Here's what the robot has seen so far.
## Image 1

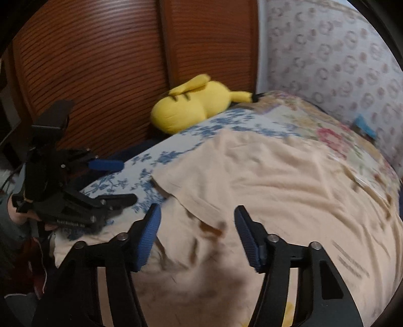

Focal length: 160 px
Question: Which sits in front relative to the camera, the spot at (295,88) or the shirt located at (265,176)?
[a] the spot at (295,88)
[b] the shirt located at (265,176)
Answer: b

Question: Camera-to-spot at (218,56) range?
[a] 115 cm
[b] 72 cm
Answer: b

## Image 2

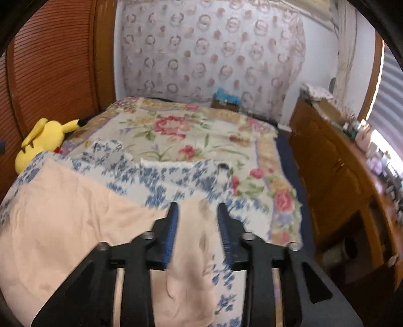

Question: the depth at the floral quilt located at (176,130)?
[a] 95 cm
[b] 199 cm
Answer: a

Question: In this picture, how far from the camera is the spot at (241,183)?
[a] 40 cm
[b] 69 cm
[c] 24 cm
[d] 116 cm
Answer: b

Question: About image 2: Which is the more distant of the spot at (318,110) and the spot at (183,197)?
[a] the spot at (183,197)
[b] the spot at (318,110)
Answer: b

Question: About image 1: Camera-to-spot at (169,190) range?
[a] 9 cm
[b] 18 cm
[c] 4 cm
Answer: b

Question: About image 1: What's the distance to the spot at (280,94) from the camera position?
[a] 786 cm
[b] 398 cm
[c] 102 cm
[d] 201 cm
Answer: c

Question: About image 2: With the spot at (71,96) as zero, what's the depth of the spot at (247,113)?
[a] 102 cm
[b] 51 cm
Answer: a

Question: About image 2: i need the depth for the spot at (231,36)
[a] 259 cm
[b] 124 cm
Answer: b

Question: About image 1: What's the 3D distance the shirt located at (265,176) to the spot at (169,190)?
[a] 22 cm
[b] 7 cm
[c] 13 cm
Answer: c

